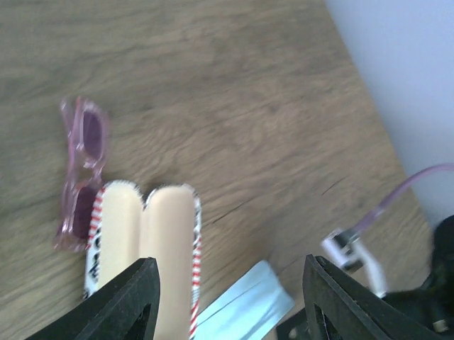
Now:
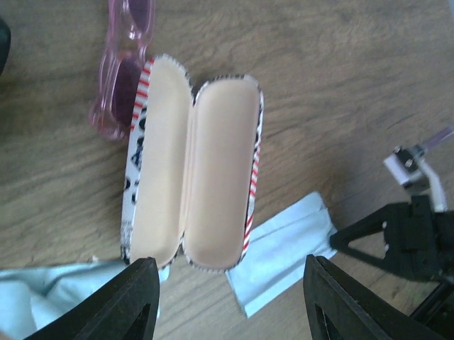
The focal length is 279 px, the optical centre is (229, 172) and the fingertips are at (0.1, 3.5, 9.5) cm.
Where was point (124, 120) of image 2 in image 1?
[85, 232]
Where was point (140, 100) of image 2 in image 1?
[94, 223]
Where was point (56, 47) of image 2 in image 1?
[26, 181]
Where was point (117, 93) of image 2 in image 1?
[78, 213]
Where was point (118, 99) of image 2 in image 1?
[79, 216]
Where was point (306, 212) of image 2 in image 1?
[256, 280]
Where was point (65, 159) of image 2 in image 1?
[34, 273]
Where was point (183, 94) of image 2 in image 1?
[133, 203]
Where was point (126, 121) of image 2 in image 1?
[86, 235]
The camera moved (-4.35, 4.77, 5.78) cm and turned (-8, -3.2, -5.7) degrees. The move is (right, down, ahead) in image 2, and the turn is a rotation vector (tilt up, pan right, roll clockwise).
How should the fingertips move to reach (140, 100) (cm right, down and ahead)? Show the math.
Same point in image 1: (94, 223)
Lens distortion: small
Corrected for the turn = (94, 223) rotated by (8, 3.2, 5.7) degrees = (112, 170)
Parallax in y = 170 − 100 = 70 px
Pixels from centre = 170 − 172 = -2 px
Depth = (focal length × move down − pixels from centre × move ahead) / parallax = (279 × 4.77 − (-2) × 5.78) / 70 = (1330.83 − (-11.56)) / 70 = 1342.39 / 70 = 19.2 cm
Right of the camera = (x − centre x) × depth / focal length = (140 − 229) × 19.2 / 279 = -6.1 cm
Down from the camera = (y − centre y) × depth / focal length = (100 − 172) × 19.2 / 279 = -5.0 cm
From the fingertips = (right, down, depth) − fingertips = (-6.1, -5.0, 19.2) − (0.1, 3.5, 9.5) = (-6.2, -8.5, 9.7) cm
Would the fingertips close on that exact spot? no
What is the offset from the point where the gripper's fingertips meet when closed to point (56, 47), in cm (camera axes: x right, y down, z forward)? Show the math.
Same point in image 1: (26, 181)
Lens distortion: small
Corrected for the turn = (26, 181) rotated by (8, 3.2, 5.7) degrees = (49, 123)
Parallax in y = 123 − 47 = 76 px
Pixels from centre = 123 − 172 = -49 px
Depth = (focal length × move down − pixels from centre × move ahead) / parallax = (279 × 4.77 − (-49) × 5.78) / 76 = (1330.83 − (-283.22)) / 76 = 1614.05 / 76 = 21.2 cm
Right of the camera ≈ -13.4 cm
Down from the camera ≈ -9.7 cm
From the fingertips = (right, down, depth) − fingertips = (-13.4, -9.7, 21.2) − (0.1, 3.5, 9.5) = (-13.5, -13.2, 11.7) cm
Would the fingertips close on that exact spot? no
